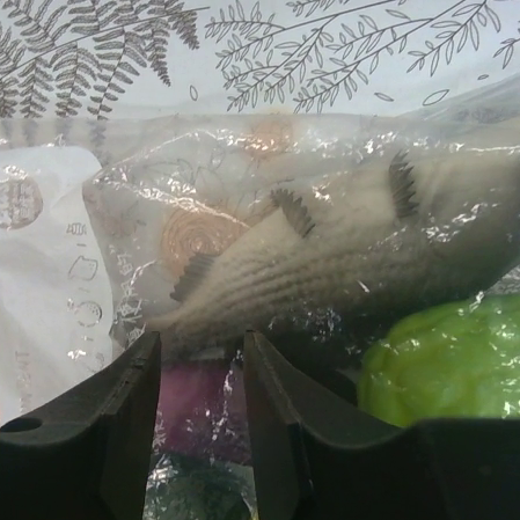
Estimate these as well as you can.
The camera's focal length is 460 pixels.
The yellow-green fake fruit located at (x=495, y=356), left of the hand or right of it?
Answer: Right, that's it.
